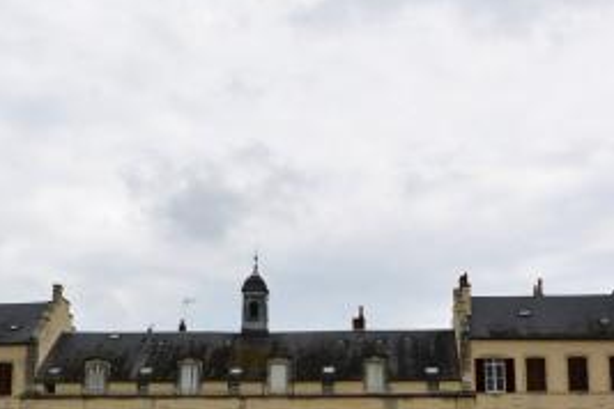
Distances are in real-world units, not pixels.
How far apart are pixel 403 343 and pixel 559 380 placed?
684 centimetres

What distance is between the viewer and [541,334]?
49823 millimetres

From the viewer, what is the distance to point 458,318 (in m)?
51.4

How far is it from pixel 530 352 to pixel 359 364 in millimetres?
6964

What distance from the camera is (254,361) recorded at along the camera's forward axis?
51.5m

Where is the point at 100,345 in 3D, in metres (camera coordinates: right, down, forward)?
(-9.22, 6.31, 53.61)

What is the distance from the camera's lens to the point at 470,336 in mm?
50031

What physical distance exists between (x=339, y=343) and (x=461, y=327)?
5291 millimetres

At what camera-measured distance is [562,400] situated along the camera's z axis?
48991mm

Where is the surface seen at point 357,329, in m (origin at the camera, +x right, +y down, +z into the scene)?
(2.22, 5.57, 53.79)

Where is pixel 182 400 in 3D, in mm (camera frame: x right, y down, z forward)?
(-5174, 8201, 50205)

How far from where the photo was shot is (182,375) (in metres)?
50.7

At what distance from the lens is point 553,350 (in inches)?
1952

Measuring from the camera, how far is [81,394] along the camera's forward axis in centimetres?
5051

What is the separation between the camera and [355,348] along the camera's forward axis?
2043 inches
